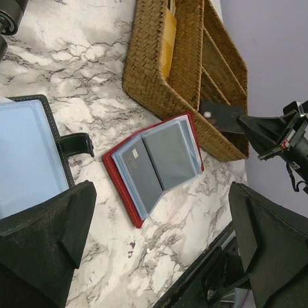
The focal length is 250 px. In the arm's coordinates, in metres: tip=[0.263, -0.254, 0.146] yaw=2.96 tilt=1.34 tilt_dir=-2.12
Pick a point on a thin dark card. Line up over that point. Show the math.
Thin dark card: pixel (220, 117)
Going straight down, the gripper lands at: (37, 200)
Error right in the image ≈ 0.272 m
Error up in the image ≈ 0.164 m
Image right, in the arm's axes = (cos(yaw), sin(yaw)) = (cos(2.96), sin(2.96)) = (-0.984, 0.181)
Image up, in the arm's axes = (-sin(yaw), cos(yaw)) = (-0.181, -0.984)
Move = error right × image right + error up × image up = 0.272 × (-0.984, 0.181) + 0.164 × (-0.181, -0.984) = (-0.297, -0.112) m
Goal = tip + move = (0.263, -0.254) + (-0.297, -0.112) = (-0.034, -0.366) m
Distance to move = √((-0.297)² + (-0.112)²) = 0.317 m
Lined up already (within 0.02 m)? 0.317 ≥ 0.02, so no
